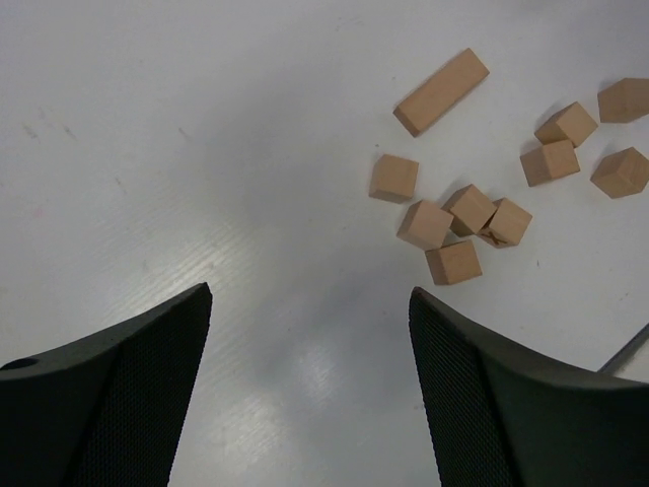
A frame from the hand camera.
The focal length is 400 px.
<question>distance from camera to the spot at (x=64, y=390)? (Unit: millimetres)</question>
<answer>Approx. 68mm</answer>
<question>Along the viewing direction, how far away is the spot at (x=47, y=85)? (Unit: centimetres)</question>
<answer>Approx. 30.8cm</answer>
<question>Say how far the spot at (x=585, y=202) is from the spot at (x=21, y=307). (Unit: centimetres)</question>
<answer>Approx. 48.2cm</answer>
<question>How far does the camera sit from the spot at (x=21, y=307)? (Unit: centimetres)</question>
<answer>Approx. 29.3cm</answer>
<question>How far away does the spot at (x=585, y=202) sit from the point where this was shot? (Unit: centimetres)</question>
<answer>Approx. 36.5cm</answer>
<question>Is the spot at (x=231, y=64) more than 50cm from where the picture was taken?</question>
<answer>No</answer>
